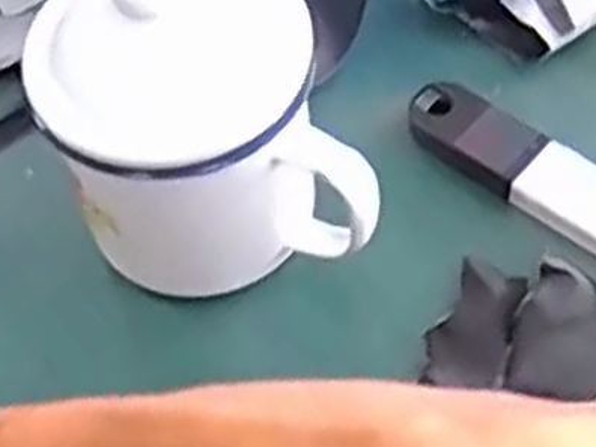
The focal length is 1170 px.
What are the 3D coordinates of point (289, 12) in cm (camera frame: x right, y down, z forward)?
(-0.2, -6.2, 34.4)

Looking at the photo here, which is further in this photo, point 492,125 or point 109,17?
point 492,125

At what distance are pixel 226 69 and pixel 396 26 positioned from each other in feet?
0.50

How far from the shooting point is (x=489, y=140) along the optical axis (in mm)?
412

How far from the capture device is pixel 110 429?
23.6cm

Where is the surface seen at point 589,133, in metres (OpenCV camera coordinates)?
(0.104, -0.032, 0.422)

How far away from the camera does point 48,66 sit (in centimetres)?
34.3

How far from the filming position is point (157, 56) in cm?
32.8

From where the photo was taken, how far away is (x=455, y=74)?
447 mm

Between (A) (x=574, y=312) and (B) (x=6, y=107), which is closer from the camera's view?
(A) (x=574, y=312)

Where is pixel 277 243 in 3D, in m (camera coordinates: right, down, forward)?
(-0.007, 0.006, 0.387)

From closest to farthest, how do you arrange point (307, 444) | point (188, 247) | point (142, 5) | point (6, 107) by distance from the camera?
point (307, 444) < point (142, 5) < point (188, 247) < point (6, 107)

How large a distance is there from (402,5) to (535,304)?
0.15m

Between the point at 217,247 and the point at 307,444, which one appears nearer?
the point at 307,444

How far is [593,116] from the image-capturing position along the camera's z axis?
1.411 ft

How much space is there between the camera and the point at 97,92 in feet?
1.08

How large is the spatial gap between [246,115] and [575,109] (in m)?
0.16

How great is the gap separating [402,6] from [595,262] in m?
0.14

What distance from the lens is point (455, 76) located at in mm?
447

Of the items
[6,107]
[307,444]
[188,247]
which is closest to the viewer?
[307,444]

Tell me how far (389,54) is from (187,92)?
0.15 m

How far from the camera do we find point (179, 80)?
32.7 centimetres

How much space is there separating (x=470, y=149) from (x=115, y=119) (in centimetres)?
13.9
